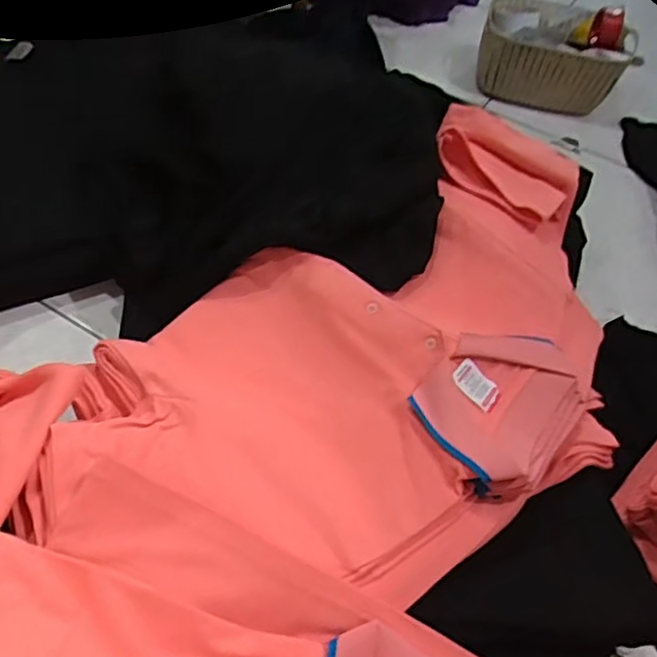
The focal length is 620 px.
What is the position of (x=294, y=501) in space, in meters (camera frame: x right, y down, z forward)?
(-0.030, 0.149, 0.523)

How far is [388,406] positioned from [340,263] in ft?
0.56

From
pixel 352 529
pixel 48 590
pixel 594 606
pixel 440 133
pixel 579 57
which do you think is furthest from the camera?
pixel 579 57

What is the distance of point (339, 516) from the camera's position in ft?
1.72

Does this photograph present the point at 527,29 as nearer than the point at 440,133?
No

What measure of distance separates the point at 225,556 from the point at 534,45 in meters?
0.97

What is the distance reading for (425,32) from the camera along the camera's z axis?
126.4 cm

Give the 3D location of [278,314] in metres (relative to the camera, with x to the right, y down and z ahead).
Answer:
(-0.053, -0.013, 0.655)

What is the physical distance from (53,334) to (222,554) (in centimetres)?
39.5

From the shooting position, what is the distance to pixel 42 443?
489 millimetres

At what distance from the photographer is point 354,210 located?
0.69 meters

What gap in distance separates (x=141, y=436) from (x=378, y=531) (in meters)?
0.22

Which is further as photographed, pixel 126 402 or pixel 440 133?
pixel 440 133

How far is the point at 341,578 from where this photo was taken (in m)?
0.48

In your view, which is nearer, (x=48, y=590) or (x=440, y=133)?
(x=48, y=590)

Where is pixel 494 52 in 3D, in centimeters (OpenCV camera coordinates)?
(26.9, -45.2, 109.5)

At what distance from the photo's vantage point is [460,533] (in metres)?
0.53

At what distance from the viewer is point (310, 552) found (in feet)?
1.64

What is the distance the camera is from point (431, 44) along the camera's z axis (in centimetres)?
126.4

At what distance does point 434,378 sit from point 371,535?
157 millimetres

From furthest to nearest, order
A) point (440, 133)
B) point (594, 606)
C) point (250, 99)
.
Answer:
point (440, 133) > point (250, 99) > point (594, 606)

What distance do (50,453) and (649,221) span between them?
2.845 feet

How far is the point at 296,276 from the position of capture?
66.1cm
